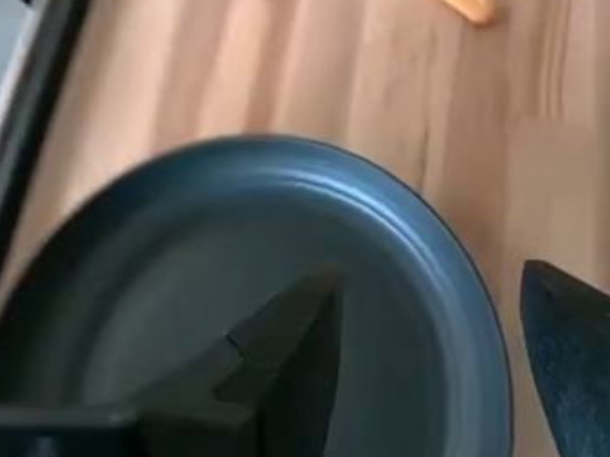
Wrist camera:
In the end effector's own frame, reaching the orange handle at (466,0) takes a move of 0.037 m right, 0.042 m up and 0.268 m forward.
